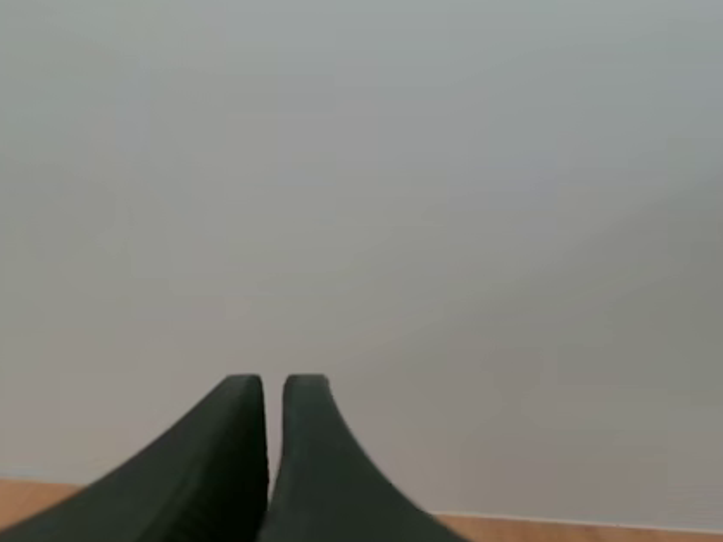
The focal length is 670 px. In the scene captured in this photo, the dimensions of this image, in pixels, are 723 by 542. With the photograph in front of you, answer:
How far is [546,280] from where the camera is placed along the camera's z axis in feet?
1.38

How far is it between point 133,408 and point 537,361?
0.873ft

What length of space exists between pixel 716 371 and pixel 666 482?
0.09 metres

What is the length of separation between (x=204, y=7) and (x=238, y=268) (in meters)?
0.15

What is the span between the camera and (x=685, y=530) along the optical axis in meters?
0.49

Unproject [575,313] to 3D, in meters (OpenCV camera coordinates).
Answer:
(0.135, 0.026, 0.429)

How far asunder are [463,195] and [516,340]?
4.07 inches

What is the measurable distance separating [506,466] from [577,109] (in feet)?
0.80

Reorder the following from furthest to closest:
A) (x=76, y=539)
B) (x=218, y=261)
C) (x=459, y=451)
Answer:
1. (x=459, y=451)
2. (x=218, y=261)
3. (x=76, y=539)

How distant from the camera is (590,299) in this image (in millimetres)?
426

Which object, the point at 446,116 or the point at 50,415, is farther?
the point at 50,415

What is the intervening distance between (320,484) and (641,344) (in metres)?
0.41

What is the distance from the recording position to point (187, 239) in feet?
1.32

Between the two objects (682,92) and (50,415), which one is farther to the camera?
(50,415)

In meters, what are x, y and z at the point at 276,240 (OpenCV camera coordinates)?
(-0.051, -0.019, 0.405)

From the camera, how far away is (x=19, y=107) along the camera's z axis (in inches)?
14.65

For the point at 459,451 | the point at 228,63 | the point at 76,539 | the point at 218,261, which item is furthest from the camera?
the point at 459,451

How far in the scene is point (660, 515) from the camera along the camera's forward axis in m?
0.48

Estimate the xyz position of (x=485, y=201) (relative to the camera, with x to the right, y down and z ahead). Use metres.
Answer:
(0.074, -0.042, 0.401)

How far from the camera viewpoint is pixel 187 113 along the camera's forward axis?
37.6 cm

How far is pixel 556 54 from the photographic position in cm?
37.2

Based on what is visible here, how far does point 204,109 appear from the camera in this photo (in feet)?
1.23

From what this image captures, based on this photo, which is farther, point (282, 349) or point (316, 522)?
point (282, 349)
